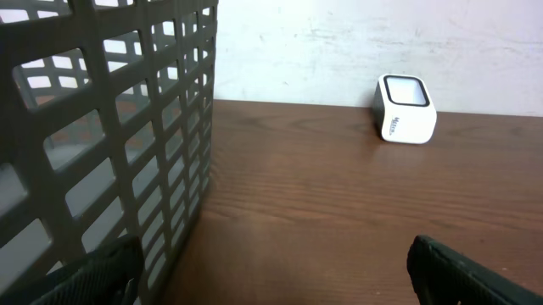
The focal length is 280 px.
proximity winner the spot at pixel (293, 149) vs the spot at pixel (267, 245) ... the spot at pixel (267, 245)
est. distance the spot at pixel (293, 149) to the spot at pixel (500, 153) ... 36.1 centimeters
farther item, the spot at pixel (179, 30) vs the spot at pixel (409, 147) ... the spot at pixel (409, 147)
